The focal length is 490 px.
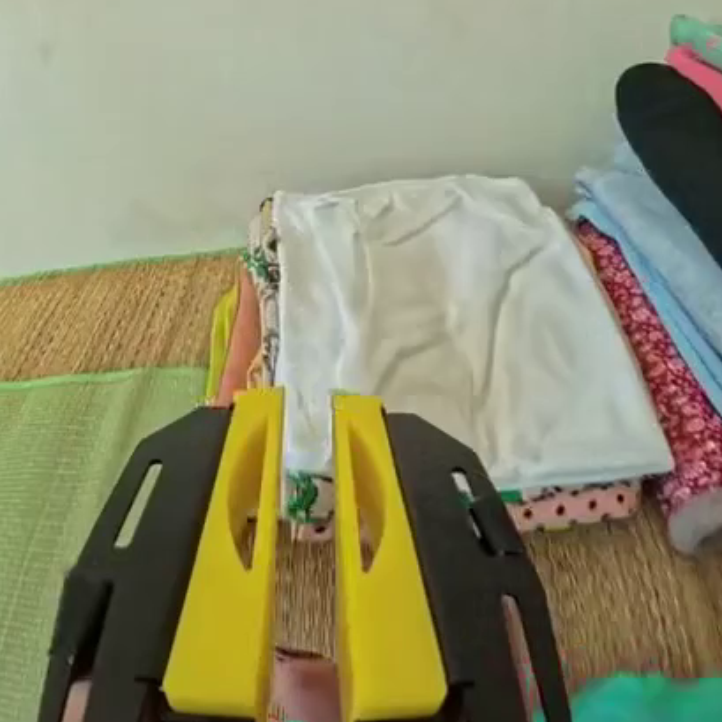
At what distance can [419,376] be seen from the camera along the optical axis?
387mm

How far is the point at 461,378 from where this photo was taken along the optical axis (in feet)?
1.272

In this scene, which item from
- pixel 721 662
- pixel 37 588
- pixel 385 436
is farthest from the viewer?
pixel 37 588

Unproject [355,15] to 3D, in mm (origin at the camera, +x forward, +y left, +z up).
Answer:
(560, -2, 450)

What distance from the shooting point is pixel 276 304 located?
434 millimetres

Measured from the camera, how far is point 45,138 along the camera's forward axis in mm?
622

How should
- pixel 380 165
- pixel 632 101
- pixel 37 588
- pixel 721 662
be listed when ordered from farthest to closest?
pixel 380 165 > pixel 632 101 > pixel 37 588 > pixel 721 662

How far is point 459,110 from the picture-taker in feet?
2.108

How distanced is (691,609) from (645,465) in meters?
0.131

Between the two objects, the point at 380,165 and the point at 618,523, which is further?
the point at 380,165

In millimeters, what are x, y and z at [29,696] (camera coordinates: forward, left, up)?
(280, 265, -268)

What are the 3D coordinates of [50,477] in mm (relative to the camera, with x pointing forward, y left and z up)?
(443, 326, -118)

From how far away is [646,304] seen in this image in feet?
1.505

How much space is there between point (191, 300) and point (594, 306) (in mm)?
501

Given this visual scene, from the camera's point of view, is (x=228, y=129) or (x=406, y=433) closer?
(x=406, y=433)

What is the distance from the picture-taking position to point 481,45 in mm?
587

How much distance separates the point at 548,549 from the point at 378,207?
39.3 cm

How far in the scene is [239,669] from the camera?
0.185ft

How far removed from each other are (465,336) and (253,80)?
46.6 centimetres

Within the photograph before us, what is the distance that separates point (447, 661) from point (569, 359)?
1.233 feet

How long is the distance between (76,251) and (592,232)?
0.777m

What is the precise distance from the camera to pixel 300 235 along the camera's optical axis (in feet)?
1.586
